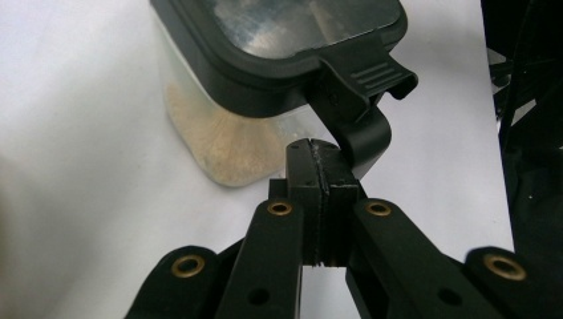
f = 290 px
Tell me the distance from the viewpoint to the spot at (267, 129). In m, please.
around 0.164 metres
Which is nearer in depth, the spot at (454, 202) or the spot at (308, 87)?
the spot at (308, 87)
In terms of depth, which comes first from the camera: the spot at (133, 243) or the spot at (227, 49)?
the spot at (227, 49)
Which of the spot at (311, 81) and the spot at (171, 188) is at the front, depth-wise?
the spot at (311, 81)
